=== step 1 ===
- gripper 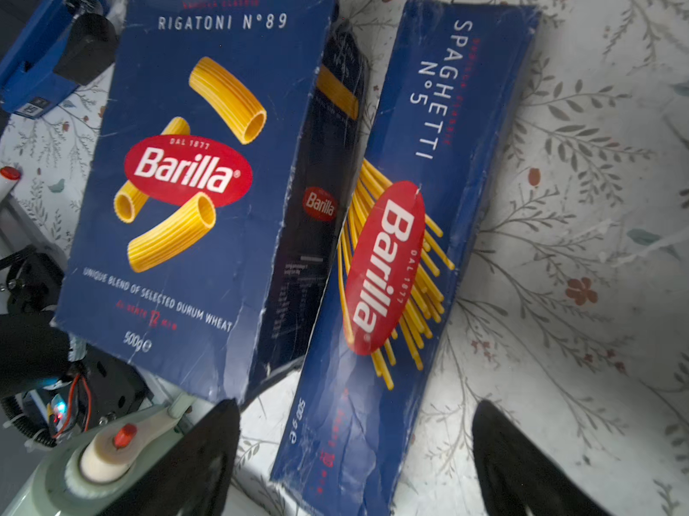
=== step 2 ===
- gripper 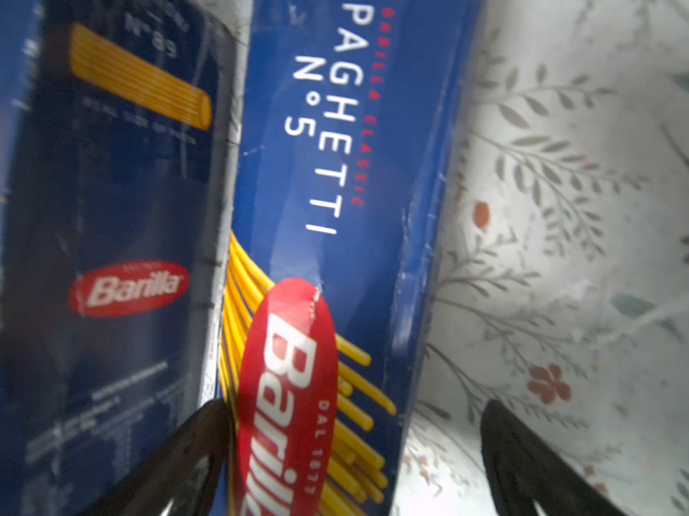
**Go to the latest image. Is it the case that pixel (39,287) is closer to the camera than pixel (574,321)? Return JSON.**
{"answer": true}

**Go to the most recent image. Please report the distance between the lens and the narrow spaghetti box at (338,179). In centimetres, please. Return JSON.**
{"answer_cm": 7.8}

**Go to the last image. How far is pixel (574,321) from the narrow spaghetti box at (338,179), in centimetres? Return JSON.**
{"answer_cm": 9.6}

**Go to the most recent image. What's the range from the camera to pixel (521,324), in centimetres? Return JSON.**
{"answer_cm": 10.5}

